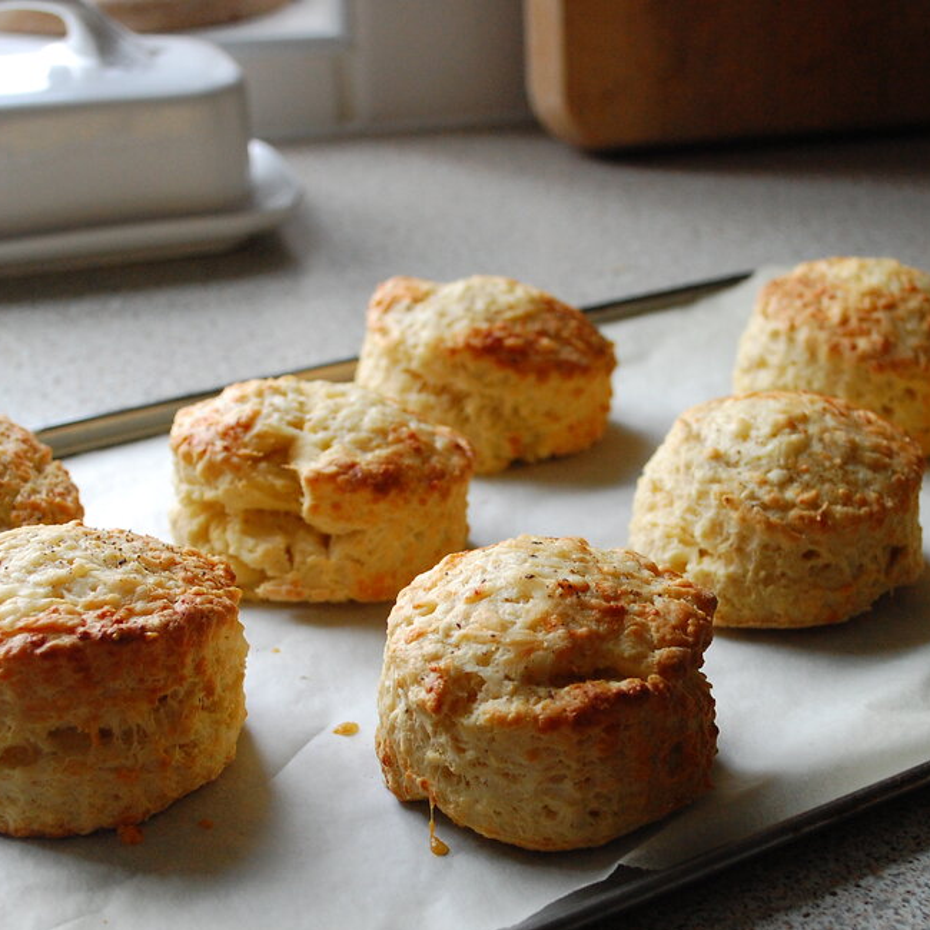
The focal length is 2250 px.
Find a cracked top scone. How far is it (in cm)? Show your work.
Position in the image: (547, 690)
Opposite edges: (379, 690), (708, 694)
Size in the image = sqrt((708 - 379)^2 + (694 - 690)^2) = 329 px
True size: about 6.8 cm
Depth = focal length * true size / size in the image = 2250 * 6.8 / 329 = 46.5 cm
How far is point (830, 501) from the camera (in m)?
0.538
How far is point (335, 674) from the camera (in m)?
0.527
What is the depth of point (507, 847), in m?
0.464
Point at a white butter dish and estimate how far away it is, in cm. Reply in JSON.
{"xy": [22, 248], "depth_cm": 73.8}
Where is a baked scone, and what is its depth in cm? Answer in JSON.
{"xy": [73, 678], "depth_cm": 45.4}
